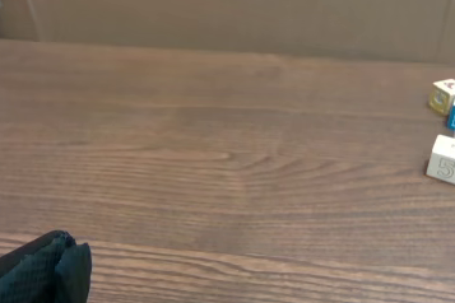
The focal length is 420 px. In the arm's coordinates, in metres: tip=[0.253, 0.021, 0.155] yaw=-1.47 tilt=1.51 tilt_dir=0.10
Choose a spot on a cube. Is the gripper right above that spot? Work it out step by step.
Cube: at (450, 150)
Going straight down, the gripper lands: below the image
Gap right in the image ≈ 0.152 m
Gap up in the image ≈ 0.227 m
Image right, in the arm's axes = (cos(yaw), sin(yaw)) = (cos(-1.47), sin(-1.47)) = (0.101, -0.995)
Image up, in the arm's axes = (-sin(yaw), cos(yaw)) = (0.995, 0.101)
Move = gap right × image right + gap up × image up = 0.152 × (0.101, -0.995) + 0.227 × (0.995, 0.101) = (0.241, -0.128) m
Target = tip + move = (0.253, 0.021) + (0.241, -0.128) = (0.494, -0.107) m
Distance to move = √(0.241² + (-0.128)²) = 0.273 m
Lined up (within 0.02 m)? 0.273 ≥ 0.02, so no
